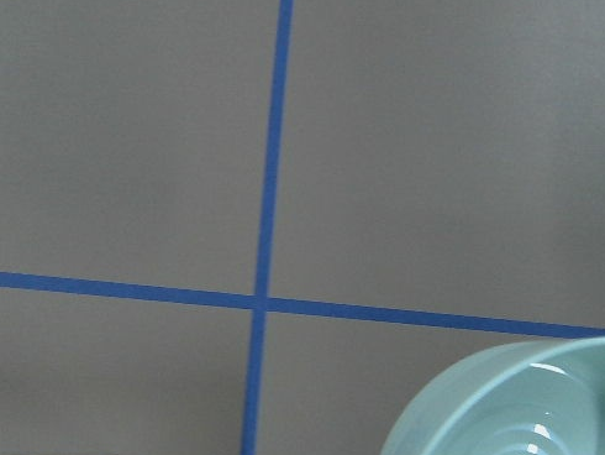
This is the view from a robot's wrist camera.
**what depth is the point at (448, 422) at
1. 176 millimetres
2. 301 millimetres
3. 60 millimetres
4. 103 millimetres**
1

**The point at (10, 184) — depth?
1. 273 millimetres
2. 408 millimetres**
2

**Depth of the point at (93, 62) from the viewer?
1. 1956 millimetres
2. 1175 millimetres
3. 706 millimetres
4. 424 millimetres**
4

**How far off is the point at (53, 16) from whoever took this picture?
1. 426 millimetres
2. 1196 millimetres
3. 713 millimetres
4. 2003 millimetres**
1

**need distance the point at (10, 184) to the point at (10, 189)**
3 millimetres

